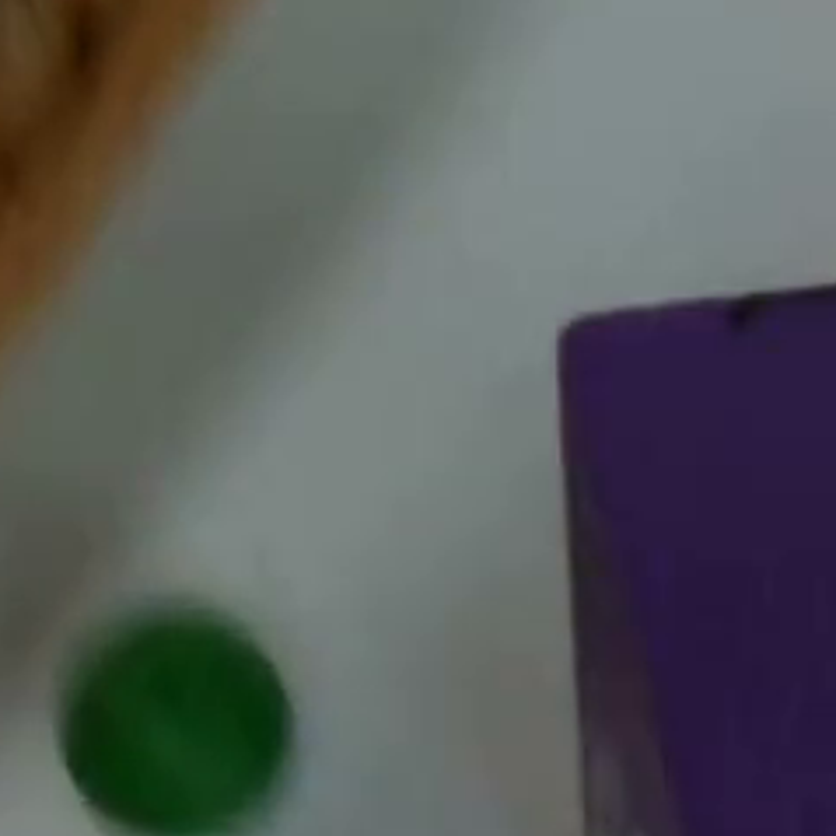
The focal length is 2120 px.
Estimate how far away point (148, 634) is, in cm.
39.4
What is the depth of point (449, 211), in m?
0.47
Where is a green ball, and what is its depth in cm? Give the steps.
Pixel: (173, 715)
Endpoints: (69, 698), (289, 753)
Size in pixels = sqrt((289 - 69)**2 + (753 - 698)**2) = 227 px
True size ~ 4.2 cm
Distance = focal length * true size / size in pixels = 2120 * 4.2 / 227 = 39.2 cm
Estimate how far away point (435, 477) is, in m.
0.45
